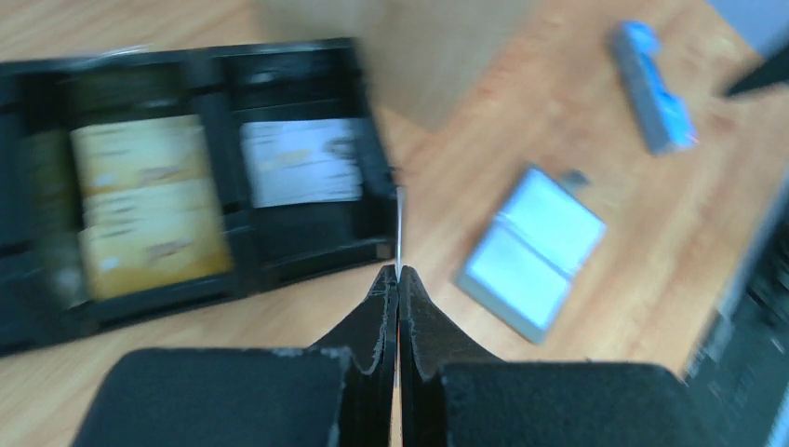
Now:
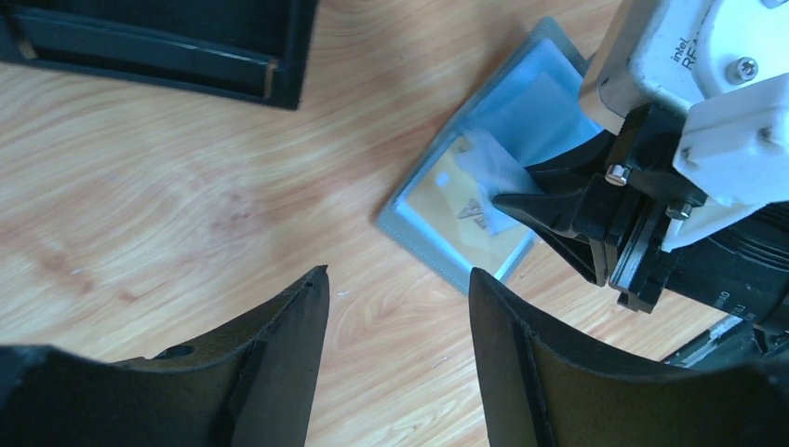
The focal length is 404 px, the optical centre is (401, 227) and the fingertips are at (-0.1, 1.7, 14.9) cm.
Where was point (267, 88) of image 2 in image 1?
[378, 253]
